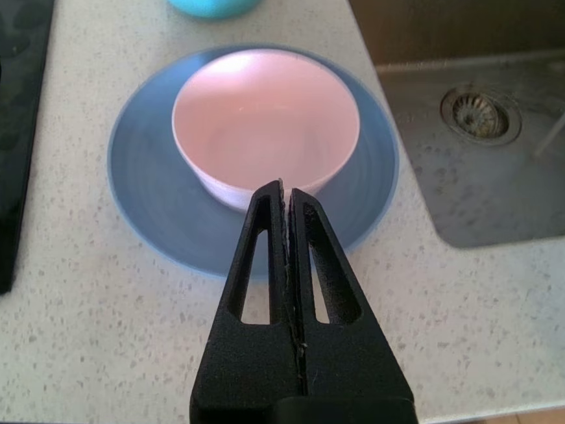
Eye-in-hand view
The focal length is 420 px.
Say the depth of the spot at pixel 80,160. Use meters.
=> 0.304
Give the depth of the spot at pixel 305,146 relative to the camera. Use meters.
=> 0.307
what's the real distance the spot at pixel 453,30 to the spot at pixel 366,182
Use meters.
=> 0.494
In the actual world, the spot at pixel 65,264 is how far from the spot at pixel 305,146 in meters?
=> 0.185
